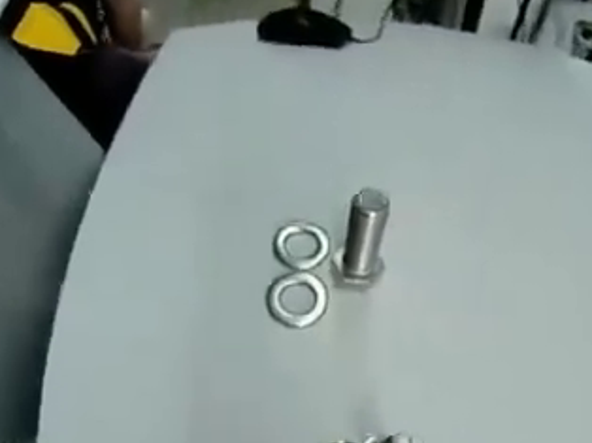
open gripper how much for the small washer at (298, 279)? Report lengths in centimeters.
3.5 cm
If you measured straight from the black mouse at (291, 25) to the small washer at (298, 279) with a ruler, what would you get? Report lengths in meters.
0.323 m
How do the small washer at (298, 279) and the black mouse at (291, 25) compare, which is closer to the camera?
the small washer
